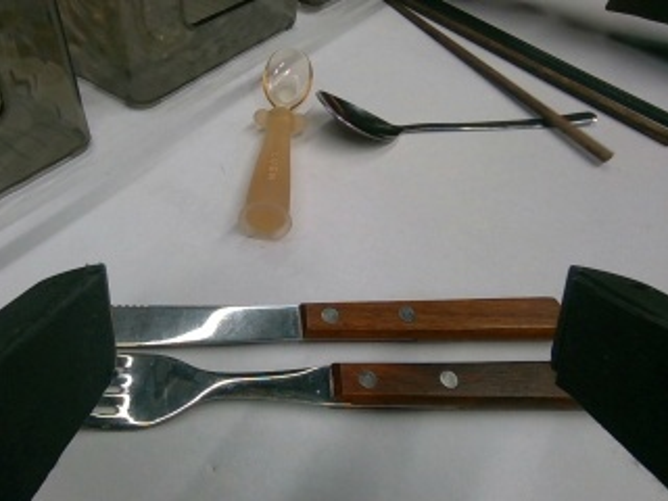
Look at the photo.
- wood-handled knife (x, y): (x=341, y=320)
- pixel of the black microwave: not found
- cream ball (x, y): no cream ball in view
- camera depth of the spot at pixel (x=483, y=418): 0.153 m
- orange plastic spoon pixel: (x=272, y=178)
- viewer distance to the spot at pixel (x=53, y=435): 0.066 m
